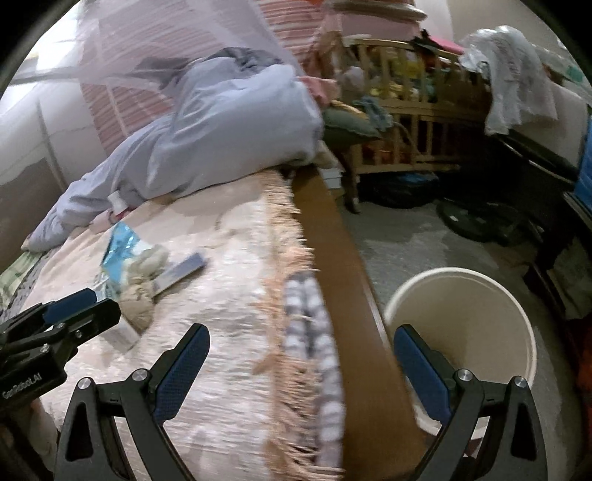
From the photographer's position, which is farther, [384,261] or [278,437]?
[384,261]

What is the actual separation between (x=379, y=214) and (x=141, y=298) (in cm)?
103.7

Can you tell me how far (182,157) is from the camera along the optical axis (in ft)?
1.121

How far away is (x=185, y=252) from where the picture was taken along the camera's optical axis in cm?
33.0

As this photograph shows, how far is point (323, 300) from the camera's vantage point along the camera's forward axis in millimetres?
218

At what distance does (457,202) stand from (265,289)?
3.869 feet

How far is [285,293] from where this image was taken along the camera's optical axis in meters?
0.205

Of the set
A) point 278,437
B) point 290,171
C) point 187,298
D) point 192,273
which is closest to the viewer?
point 278,437

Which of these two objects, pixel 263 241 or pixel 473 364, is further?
pixel 473 364

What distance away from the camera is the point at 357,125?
434 millimetres

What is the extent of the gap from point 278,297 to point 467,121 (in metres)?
1.204

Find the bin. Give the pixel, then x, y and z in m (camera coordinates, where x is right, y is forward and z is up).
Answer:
(481, 318), at (0.339, 0.312, -0.105)

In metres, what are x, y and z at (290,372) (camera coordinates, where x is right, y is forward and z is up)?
(-0.006, 0.153, -0.081)

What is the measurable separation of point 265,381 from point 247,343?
0.041 m

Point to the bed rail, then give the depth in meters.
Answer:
(333, 259), 0.258 meters

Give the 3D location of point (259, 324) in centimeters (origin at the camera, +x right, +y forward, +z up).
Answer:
(-3.4, 19.5, -5.5)

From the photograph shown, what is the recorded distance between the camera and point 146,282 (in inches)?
9.18

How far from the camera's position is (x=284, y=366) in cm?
15.8

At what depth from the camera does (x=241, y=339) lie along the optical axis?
19.5 cm
